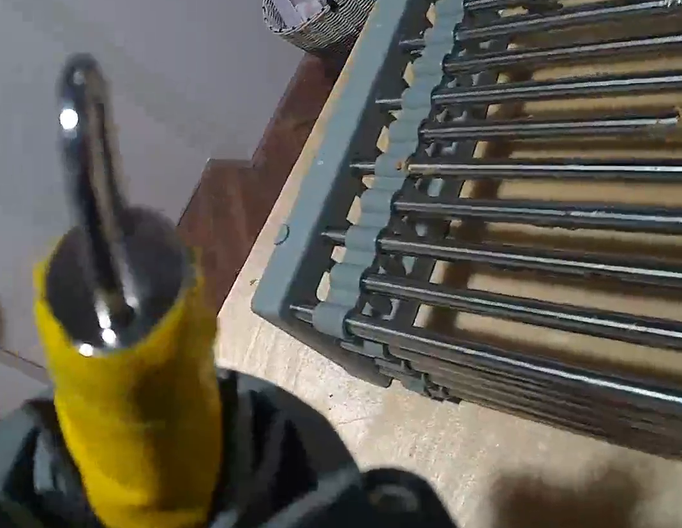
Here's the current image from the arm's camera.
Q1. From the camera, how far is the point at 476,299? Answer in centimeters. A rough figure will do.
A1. 21 centimeters

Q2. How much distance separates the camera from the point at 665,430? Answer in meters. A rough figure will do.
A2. 0.19 meters

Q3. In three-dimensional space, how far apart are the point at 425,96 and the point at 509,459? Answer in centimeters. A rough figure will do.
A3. 15 centimeters

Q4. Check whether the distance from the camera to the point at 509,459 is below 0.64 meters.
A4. yes

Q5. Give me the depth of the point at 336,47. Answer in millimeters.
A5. 1409 millimeters

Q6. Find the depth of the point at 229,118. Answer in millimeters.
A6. 1729 millimeters

